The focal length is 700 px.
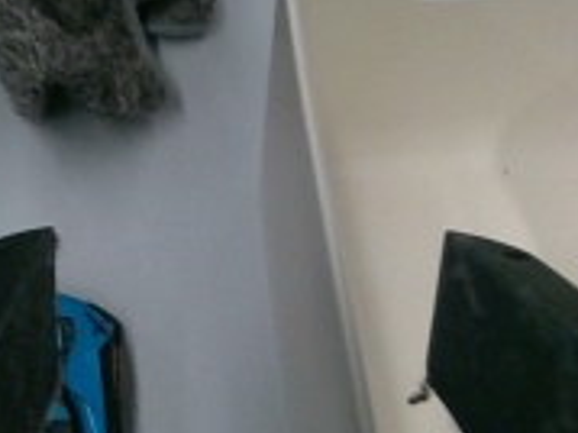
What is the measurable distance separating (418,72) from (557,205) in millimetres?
84

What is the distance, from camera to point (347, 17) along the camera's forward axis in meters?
0.238

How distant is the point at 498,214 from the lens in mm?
306

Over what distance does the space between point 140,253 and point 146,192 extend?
0.093 feet

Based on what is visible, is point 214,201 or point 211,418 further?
point 214,201

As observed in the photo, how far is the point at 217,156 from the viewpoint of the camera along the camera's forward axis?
0.305 metres

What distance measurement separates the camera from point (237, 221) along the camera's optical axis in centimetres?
29.2

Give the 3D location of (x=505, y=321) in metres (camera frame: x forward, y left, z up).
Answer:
(0.087, -0.025, -0.012)

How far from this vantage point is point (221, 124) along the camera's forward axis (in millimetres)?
312

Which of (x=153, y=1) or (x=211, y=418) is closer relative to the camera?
(x=211, y=418)

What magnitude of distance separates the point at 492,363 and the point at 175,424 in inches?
7.26

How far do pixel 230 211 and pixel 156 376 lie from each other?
0.075 meters

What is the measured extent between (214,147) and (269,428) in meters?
0.121

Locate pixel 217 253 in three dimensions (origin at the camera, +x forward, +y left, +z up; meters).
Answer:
(0.284, 0.030, -0.015)

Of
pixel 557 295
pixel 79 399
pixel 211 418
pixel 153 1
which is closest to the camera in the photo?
pixel 557 295

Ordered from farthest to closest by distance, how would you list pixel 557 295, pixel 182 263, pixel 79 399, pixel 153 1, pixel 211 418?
pixel 153 1
pixel 182 263
pixel 211 418
pixel 79 399
pixel 557 295

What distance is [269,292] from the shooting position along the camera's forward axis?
0.279 meters

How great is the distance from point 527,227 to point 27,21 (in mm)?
212

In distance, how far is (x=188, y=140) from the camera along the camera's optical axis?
306mm

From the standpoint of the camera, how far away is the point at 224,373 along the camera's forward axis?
263mm

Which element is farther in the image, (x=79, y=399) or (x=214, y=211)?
(x=214, y=211)

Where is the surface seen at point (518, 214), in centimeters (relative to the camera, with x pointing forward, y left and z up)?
(30.6, -9.2, 0.1)

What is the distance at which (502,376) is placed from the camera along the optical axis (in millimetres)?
88
